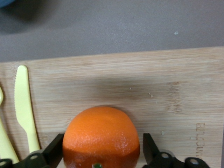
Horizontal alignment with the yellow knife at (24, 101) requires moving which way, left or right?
left
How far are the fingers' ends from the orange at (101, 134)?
53 mm
